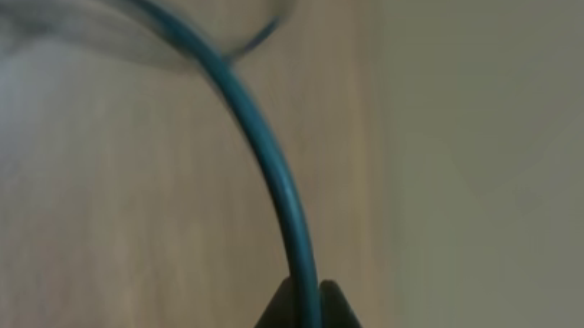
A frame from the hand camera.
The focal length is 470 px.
Tell which is farther away: the surface at (131, 199) or the surface at (268, 71).
a: the surface at (268, 71)
b: the surface at (131, 199)
Answer: a
How far apart are the surface at (176, 123) and the surface at (535, 305) in real space, point to point?
a: 0.135m
b: 0.402m
c: 0.232m
d: 0.078m
Answer: c
Is the surface at (488, 216) located more distant from the camera compared to the surface at (176, 123)?
a: No
b: Yes
Answer: b
How far off is the surface at (420, 161) from whoever took this picture?
a: 0.316m
b: 0.144m
Answer: a
Distance from the surface at (488, 216) to the surface at (268, 71)?
a: 0.094m
b: 0.164m
c: 0.286m
Answer: b
Can you tell how far the surface at (515, 291) is from the camera?
a: 0.424m
b: 0.283m
Answer: b
please estimate depth for the surface at (535, 305)
a: 0.276m
b: 0.193m
Answer: a
